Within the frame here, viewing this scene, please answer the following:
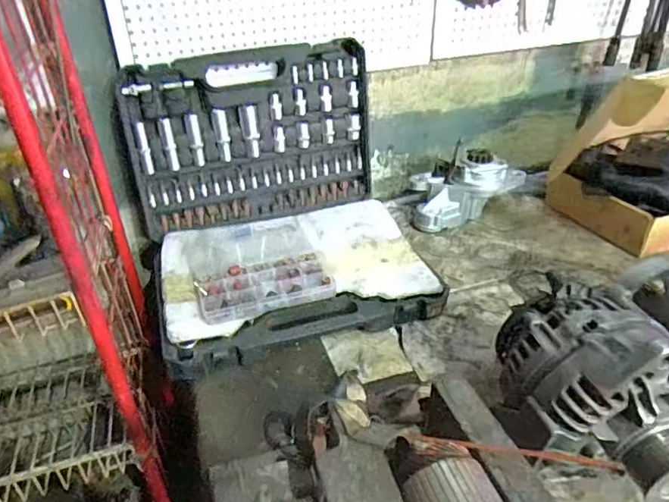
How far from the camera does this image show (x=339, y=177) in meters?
0.90

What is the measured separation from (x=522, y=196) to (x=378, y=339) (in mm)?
493

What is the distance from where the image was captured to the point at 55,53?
65.7 cm

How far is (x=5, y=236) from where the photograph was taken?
2.306 ft

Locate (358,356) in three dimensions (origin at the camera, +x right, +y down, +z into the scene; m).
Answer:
(0.030, 0.131, 0.650)

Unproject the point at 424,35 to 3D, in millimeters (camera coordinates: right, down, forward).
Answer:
(148, -357, 869)

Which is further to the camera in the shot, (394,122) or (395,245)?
(394,122)

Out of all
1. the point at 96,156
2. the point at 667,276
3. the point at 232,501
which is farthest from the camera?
the point at 96,156

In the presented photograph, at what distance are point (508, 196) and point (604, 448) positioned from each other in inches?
24.57

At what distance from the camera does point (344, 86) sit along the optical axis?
835 millimetres

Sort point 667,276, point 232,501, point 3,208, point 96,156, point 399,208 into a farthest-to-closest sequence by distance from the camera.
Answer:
point 399,208
point 96,156
point 3,208
point 667,276
point 232,501

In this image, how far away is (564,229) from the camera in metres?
0.90

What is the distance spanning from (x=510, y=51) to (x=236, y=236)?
1.965ft

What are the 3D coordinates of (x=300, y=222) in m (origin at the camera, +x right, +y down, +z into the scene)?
(-0.055, -0.045, 0.821)

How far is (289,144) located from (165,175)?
0.668 feet

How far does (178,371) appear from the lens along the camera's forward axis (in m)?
0.60

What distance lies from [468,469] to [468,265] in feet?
1.49

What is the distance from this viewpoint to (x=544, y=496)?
0.40 metres

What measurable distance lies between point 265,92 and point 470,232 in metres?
0.41

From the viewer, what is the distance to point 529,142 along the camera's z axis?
1097mm

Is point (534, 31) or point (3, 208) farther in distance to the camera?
point (534, 31)

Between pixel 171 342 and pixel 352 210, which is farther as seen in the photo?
pixel 352 210

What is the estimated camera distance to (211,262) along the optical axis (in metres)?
0.74
